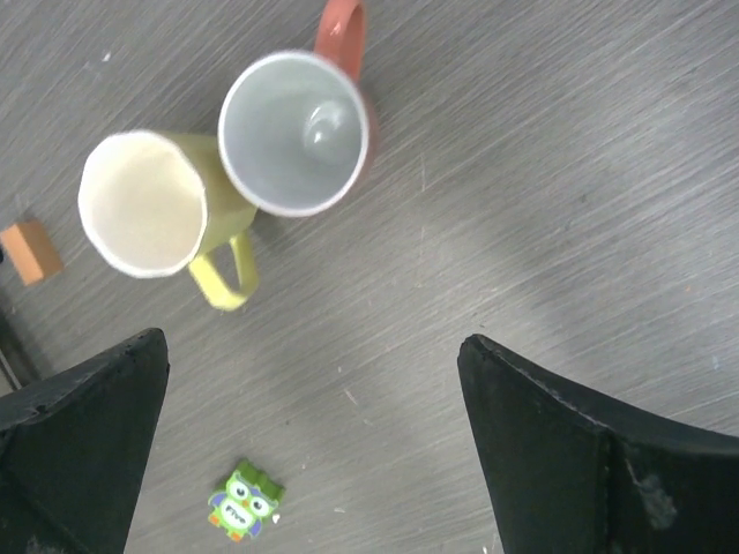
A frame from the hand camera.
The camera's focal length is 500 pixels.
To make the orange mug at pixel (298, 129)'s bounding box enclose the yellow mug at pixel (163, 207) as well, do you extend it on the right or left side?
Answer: left
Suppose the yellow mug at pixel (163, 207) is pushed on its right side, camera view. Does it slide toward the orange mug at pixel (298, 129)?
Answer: no
